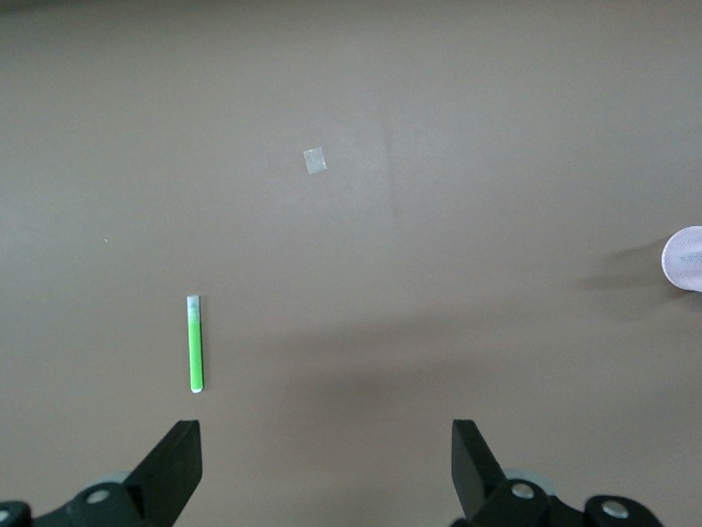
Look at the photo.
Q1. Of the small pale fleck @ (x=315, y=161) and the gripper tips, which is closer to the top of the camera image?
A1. the small pale fleck @ (x=315, y=161)

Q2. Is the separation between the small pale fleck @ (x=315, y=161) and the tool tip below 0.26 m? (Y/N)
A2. N

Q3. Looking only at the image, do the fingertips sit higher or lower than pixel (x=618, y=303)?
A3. lower

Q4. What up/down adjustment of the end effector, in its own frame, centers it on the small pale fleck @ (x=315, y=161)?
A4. up 0.165 m

